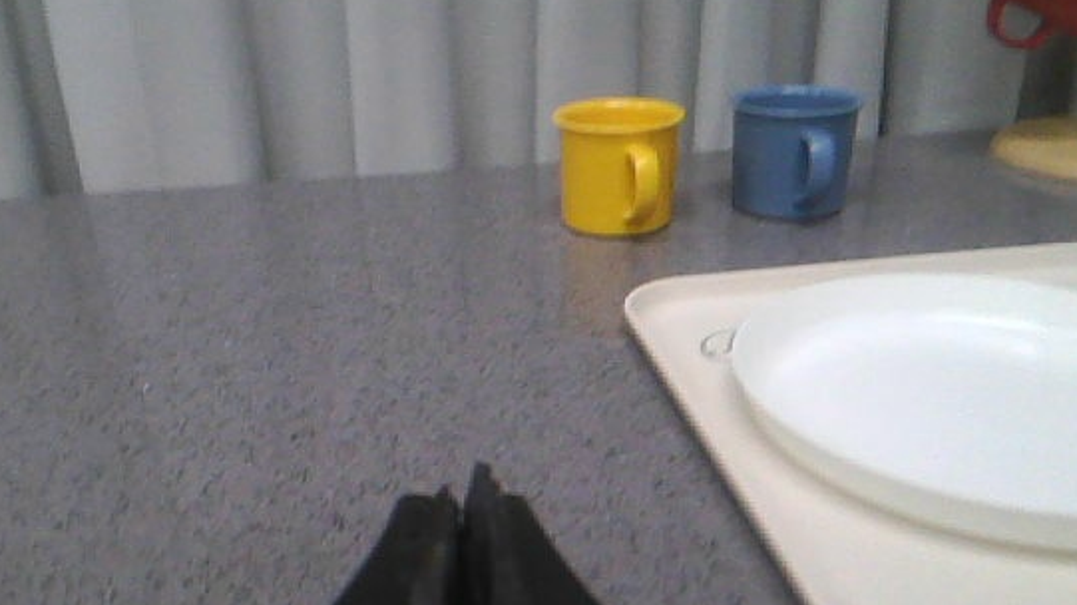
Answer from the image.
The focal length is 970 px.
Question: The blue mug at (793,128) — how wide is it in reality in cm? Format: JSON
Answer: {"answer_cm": 6.6}

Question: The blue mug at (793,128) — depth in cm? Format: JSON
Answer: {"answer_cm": 55.6}

